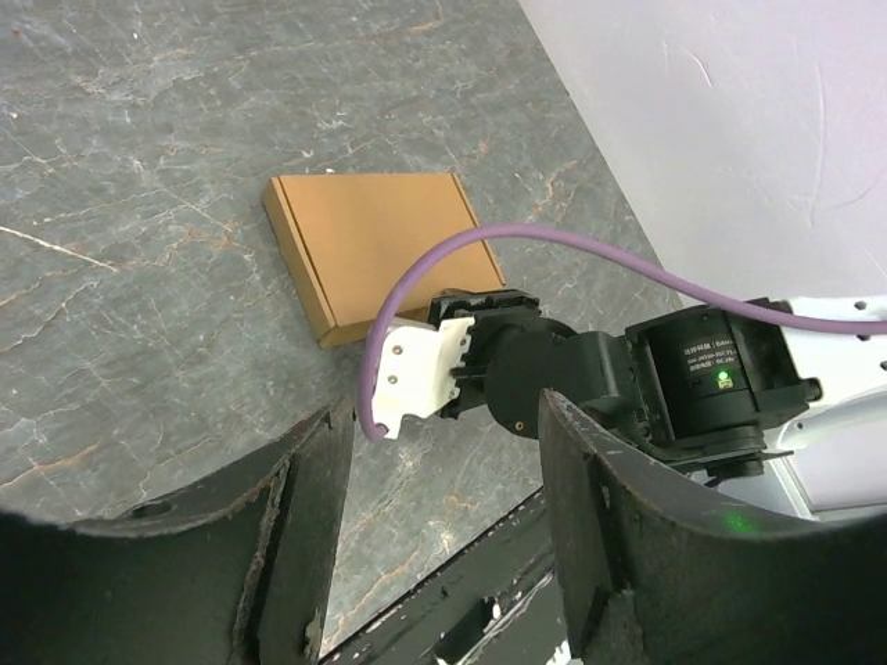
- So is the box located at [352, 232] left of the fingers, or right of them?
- Left, as far as I can tell.
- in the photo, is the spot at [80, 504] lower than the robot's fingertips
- Yes.
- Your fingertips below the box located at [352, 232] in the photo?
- Yes.
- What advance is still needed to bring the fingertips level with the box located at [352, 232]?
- Estimated 10.8 inches.
